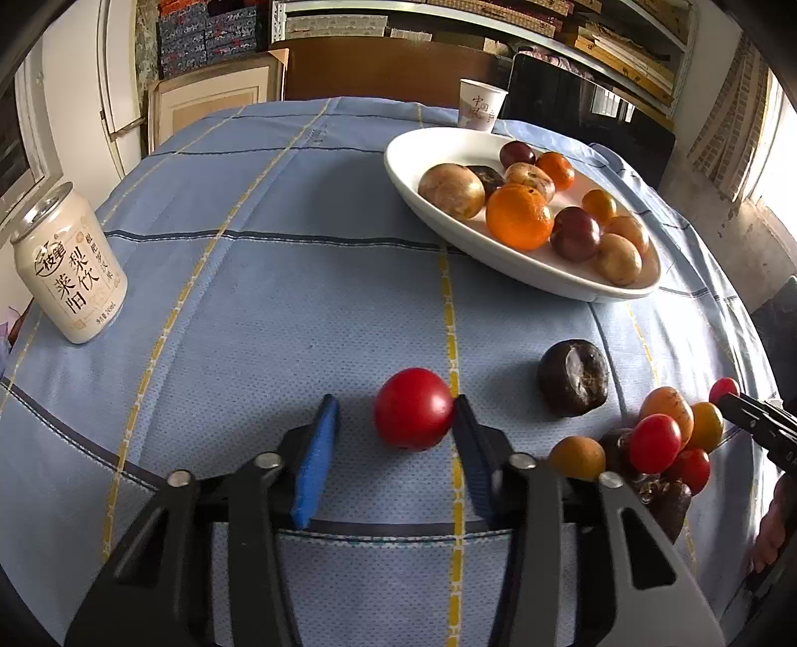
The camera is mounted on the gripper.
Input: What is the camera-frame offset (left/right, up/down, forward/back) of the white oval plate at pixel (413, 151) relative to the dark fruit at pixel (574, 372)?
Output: left 6.9 centimeters, up 17.8 centimeters, forward 11.2 centimeters
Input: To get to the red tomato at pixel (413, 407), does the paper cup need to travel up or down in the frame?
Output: down
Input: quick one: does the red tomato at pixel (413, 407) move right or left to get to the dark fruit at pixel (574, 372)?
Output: right
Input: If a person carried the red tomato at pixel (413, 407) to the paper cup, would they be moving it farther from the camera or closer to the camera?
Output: farther
